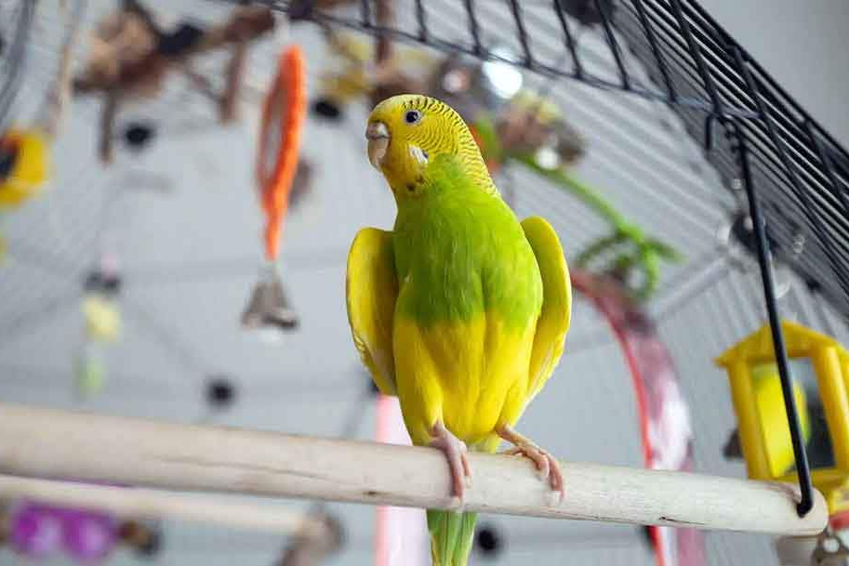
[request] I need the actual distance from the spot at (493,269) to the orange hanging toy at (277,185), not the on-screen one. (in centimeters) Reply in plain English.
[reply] It comes to 28.5 cm.
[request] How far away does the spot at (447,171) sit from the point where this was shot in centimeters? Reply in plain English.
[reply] About 43.7 cm from the camera.
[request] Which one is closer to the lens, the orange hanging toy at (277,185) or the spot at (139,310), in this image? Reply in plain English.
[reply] The orange hanging toy at (277,185) is in front.
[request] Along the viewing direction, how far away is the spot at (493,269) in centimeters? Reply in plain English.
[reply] Maybe 42.1 cm.
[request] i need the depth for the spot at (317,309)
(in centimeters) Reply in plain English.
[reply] About 105.3 cm from the camera.
